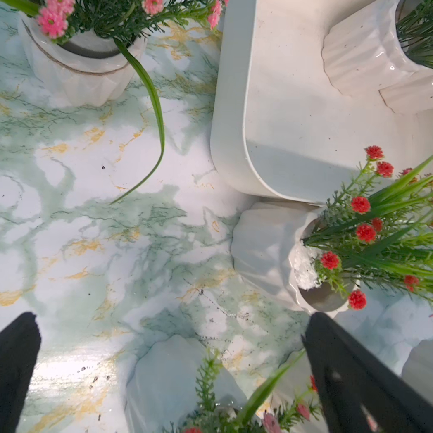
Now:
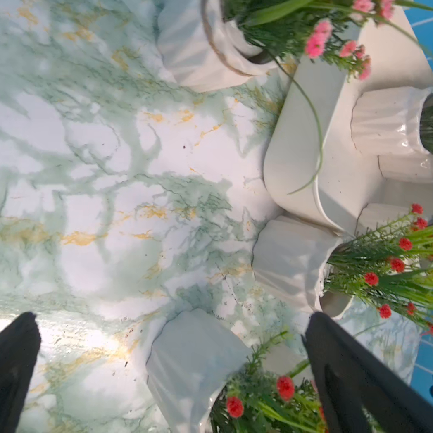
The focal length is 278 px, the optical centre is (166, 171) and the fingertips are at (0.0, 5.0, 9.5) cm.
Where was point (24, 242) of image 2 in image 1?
out of view
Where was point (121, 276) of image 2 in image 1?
[65, 325]
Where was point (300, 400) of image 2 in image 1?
out of view
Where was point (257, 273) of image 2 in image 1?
[241, 276]
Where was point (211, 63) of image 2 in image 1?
[63, 75]
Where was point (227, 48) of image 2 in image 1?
[59, 55]
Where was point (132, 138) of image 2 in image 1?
[36, 179]
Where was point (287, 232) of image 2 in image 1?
[257, 221]
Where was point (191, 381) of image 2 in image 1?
out of view
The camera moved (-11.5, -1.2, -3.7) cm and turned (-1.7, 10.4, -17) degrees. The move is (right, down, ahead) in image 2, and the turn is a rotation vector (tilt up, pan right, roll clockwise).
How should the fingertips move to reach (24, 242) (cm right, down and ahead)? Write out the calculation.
Match in image 1: out of view, so can't triangulate
Depth by eye ≈ 20.9 cm
Right of the camera ≈ -10.7 cm
Down from the camera ≈ 5.0 cm
Offset = (right, down, depth) − fingertips = (-10.7, 5.0, 20.9) − (0.0, 5.0, 9.5) = (-10.7, 0.0, 11.4) cm
Between the fingers? no
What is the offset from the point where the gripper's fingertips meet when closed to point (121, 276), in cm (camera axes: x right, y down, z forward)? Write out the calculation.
Match in image 1: (65, 325)
Lens distortion: small
Without the rotation = (65, 325) rotated by (1.7, -10.4, 17) degrees = (-39, 283)
Shift in x = -39 − 121 = -160 px
Pixels from centre = -39 − 166 = -205 px
Depth = (focal length × move right − pixels from centre × move ahead) / shift = (278 × (-11.5) − (-205) × (-3.7)) / (-160) = (-3197 − 758.5) / (-160) = -3955.5 / (-160) = 24.7 cm
Right of the camera ≈ -4.0 cm
Down from the camera ≈ 8.8 cm
Offset = (right, down, depth) − fingertips = (-4.0, 8.8, 24.7) − (0.0, 5.0, 9.5) = (-4.0, 3.8, 15.2) cm
Between the fingers? no
